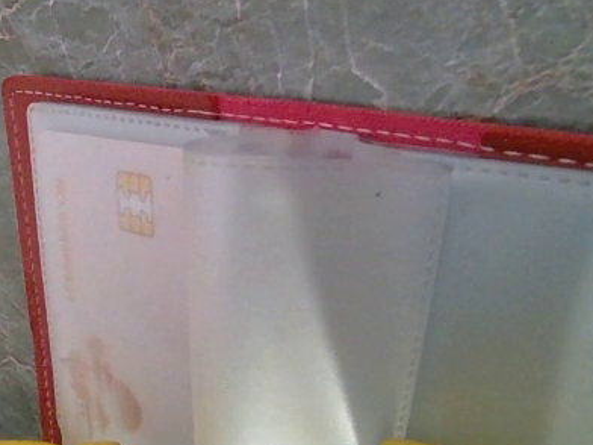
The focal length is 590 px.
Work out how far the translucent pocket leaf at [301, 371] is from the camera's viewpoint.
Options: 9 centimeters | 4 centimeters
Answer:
9 centimeters
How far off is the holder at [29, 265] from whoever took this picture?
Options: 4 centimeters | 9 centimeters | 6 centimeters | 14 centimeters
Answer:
14 centimeters
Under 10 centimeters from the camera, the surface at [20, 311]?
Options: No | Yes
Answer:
No
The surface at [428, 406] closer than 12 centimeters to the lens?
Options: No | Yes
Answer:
Yes
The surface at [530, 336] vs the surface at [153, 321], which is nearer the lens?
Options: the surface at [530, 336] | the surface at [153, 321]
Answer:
the surface at [530, 336]
